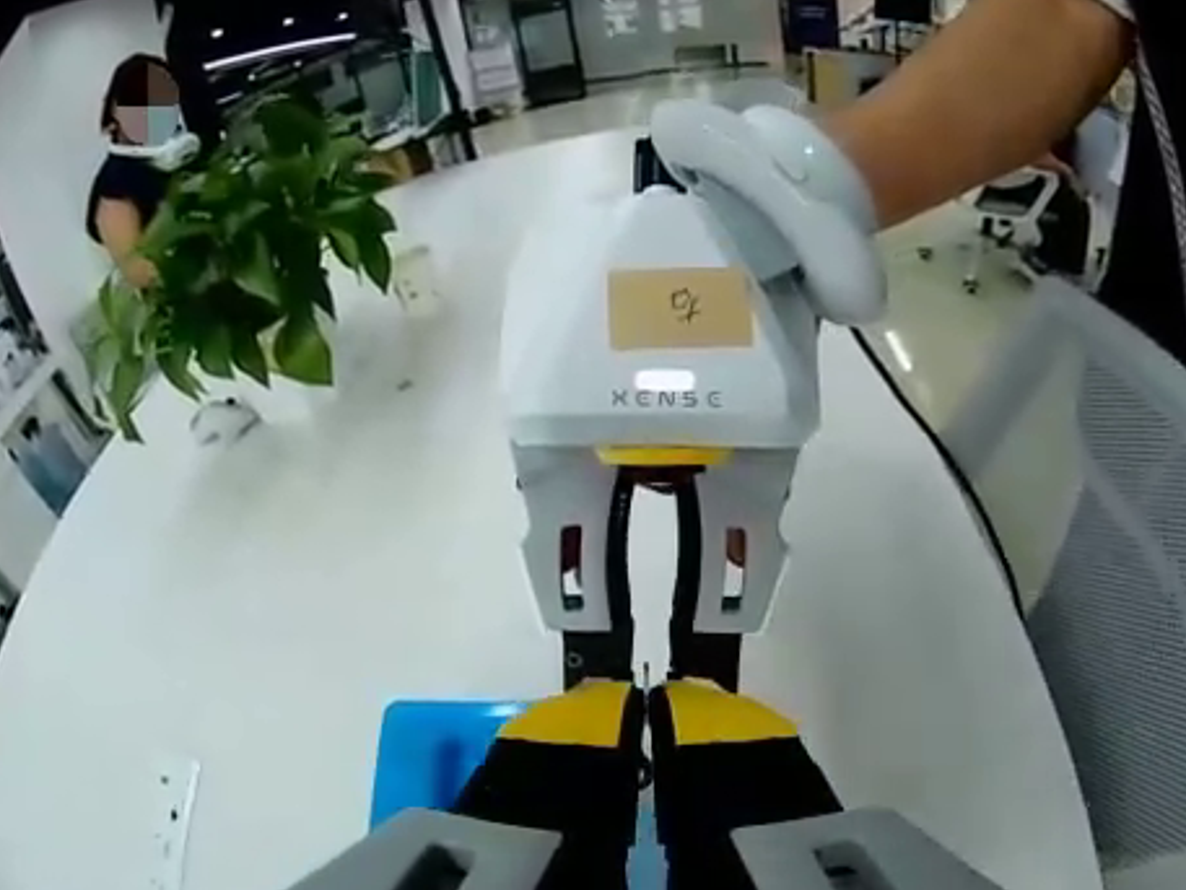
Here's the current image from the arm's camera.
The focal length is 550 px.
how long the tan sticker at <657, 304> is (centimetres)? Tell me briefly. Taking its longest dimension, the tan sticker at <657, 304> measures about 2.5 cm.
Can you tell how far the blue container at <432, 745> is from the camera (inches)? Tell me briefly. The camera is separated from the blue container at <432, 745> by 10.2 in.
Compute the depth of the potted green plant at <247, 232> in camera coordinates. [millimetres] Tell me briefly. Measured from the camera, the potted green plant at <247, 232> is 342 mm away.
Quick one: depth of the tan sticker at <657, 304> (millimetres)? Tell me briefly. The z-distance from the camera to the tan sticker at <657, 304> is 97 mm.
